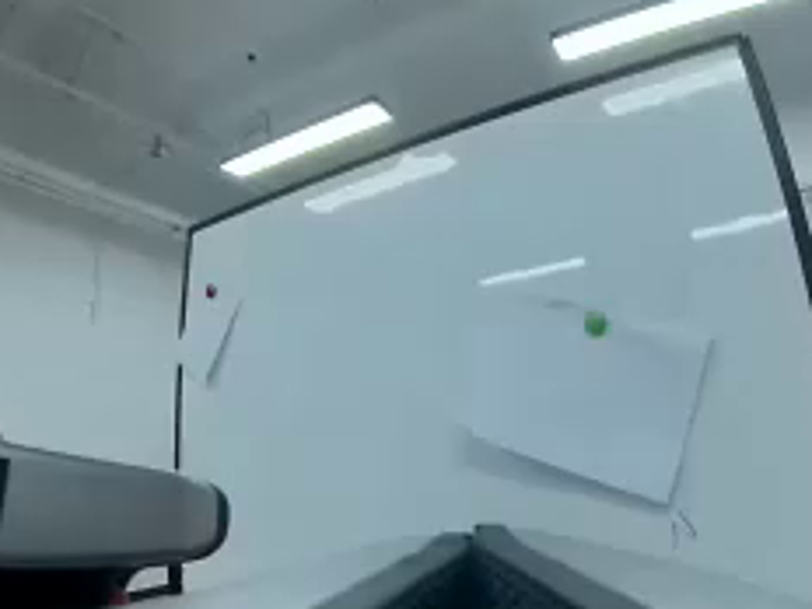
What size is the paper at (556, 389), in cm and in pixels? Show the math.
Physical size ≈ 30.5 cm
Edge pixels: (467, 367), (694, 425)
Apparent size = √((694 − 467)² + (425 − 367)²) = 234 px
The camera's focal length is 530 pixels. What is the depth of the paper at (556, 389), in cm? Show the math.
Depth = focal length × physical size / apparent size = 530 × 30.5 / 234 = 69.1 cm
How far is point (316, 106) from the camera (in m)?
3.73
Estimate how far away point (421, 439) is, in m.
0.73
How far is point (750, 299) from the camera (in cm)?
58.4
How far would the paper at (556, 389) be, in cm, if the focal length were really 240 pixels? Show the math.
Depth = focal length × physical size / apparent size = 240 × 30.5 / 234 = 31.3 cm
